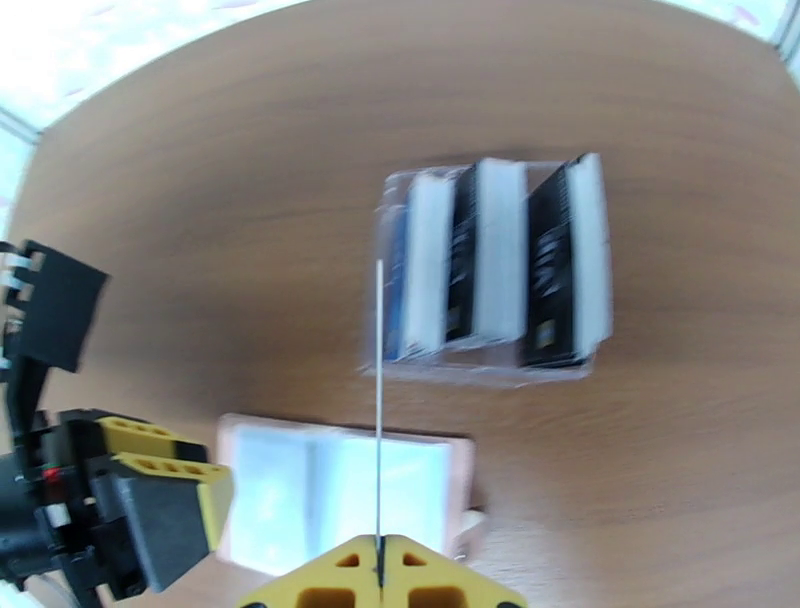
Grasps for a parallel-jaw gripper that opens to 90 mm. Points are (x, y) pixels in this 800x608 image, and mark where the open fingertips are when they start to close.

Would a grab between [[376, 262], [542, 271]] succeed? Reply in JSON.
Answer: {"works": true}

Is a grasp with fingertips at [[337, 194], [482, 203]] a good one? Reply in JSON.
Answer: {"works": false, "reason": "finger_hits_object"}

